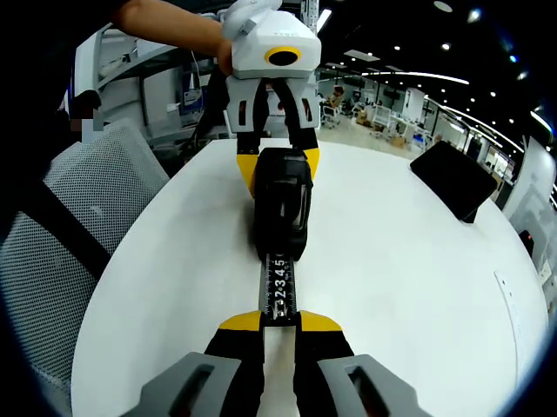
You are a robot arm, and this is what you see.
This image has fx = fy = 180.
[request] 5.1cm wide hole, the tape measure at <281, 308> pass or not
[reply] Yep.
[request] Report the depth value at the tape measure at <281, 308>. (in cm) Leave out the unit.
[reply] 12.3
